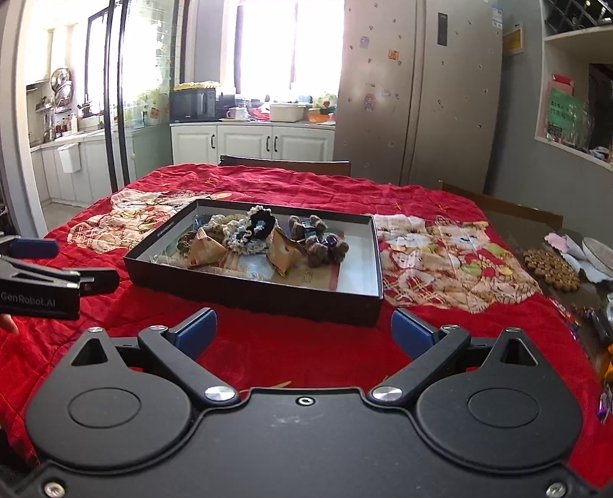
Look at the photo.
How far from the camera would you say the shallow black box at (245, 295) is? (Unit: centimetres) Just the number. 29.8
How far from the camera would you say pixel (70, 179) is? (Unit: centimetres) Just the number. 231.0
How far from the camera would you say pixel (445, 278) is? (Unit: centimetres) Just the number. 37.7
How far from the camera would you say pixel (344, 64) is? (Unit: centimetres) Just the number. 128.6
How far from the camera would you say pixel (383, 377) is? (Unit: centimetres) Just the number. 23.5
